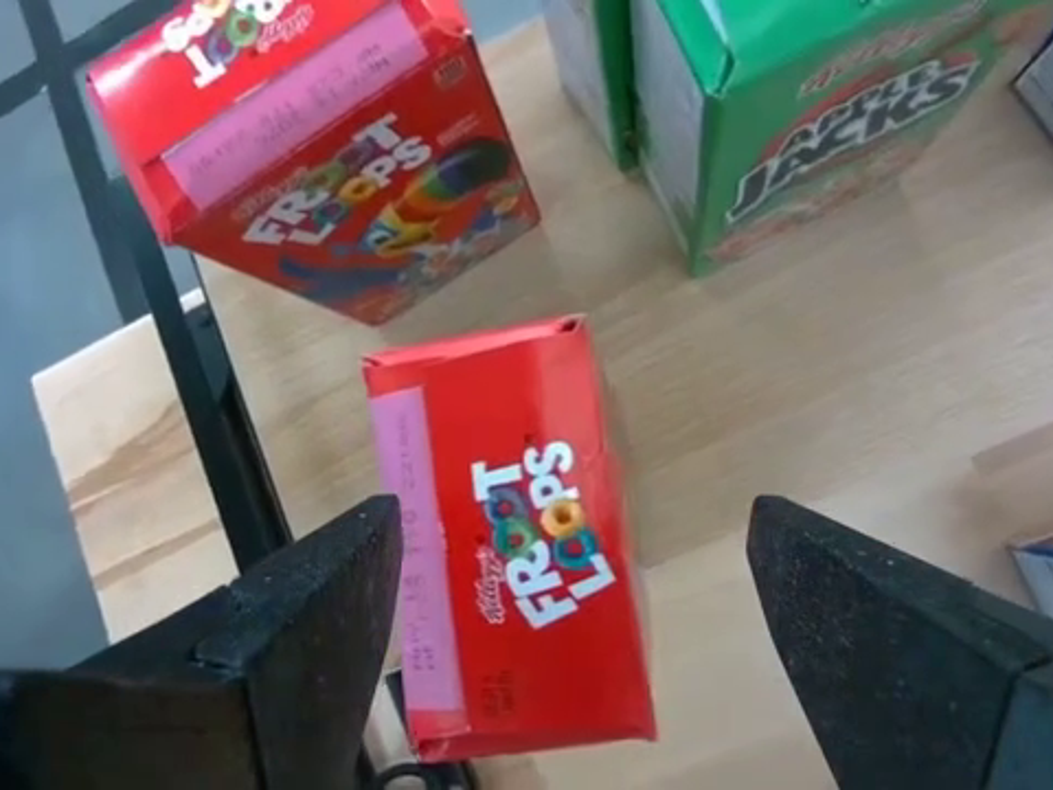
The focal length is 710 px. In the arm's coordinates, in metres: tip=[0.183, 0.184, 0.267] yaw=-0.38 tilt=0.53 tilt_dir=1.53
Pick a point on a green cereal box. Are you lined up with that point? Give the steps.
Green cereal box: at (602, 80)
Going straight down, the gripper lands at: (585, 524)
Error right in the picture ~ 0.002 m
Error up in the picture ~ 0.115 m
Picture right, in the arm's axes = (cos(yaw), sin(yaw)) = (cos(-0.38), sin(-0.38)) = (0.929, -0.371)
Picture up, in the arm's axes = (-sin(yaw), cos(yaw)) = (0.371, 0.929)
Move = error right * picture right + error up * picture up = 0.002 * (0.929, -0.371) + 0.115 * (0.371, 0.929) = (0.045, 0.106) m
Target = tip + move = (0.183, 0.184) + (0.045, 0.106) = (0.228, 0.290) m
Distance to move = sqrt(0.045**2 + 0.106**2) = 0.115 m
Lined up (within 0.02 m)? 0.115 >= 0.02, so no
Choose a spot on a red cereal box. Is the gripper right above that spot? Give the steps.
Red cereal box: at (499, 464)
Going straight down, the gripper lands at: (585, 524)
Error right in the picture ~ -0.015 m
Error up in the picture ~ 0.010 m
Picture right, in the arm's axes = (cos(yaw), sin(yaw)) = (cos(-0.38), sin(-0.38)) = (0.929, -0.371)
Picture up, in the arm's axes = (-sin(yaw), cos(yaw)) = (0.371, 0.929)
Move = error right * picture right + error up * picture up = -0.015 * (0.929, -0.371) + 0.010 * (0.371, 0.929) = (-0.010, 0.015) m
Target = tip + move = (0.183, 0.184) + (-0.010, 0.015) = (0.173, 0.199) m
Distance to move = sqrt((-0.010)**2 + 0.015**2) = 0.018 m
Lined up (within 0.02 m)? 0.018 < 0.02, so yes
